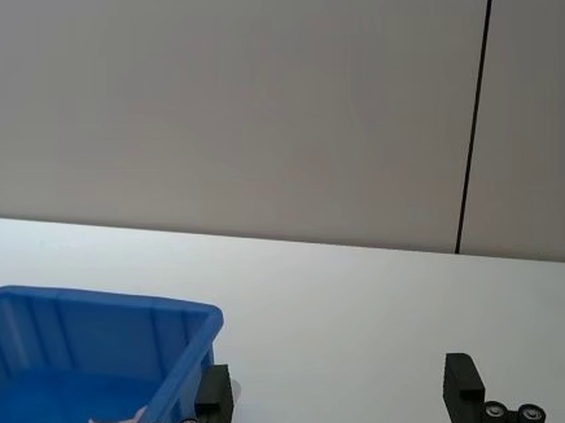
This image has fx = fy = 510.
Work out whether the spot at pixel x=281, y=307 or the spot at pixel x=333, y=366 is the more distant one.
=> the spot at pixel x=281, y=307
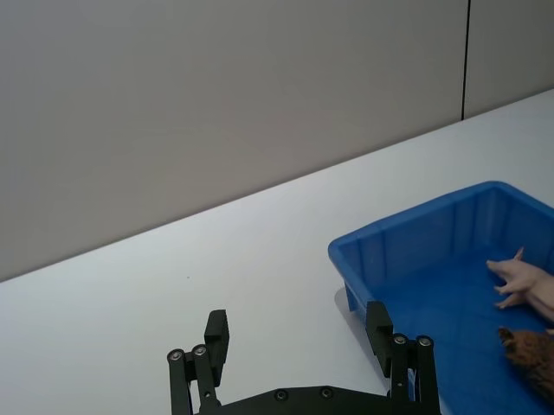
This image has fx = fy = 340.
Work out whether the spot at pixel x=376, y=19 or the spot at pixel x=397, y=290 is the more distant one.
=> the spot at pixel x=376, y=19
